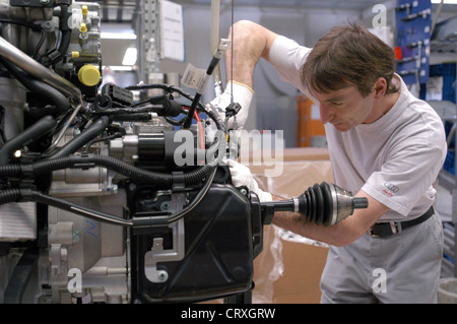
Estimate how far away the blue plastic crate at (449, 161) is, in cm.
322.3
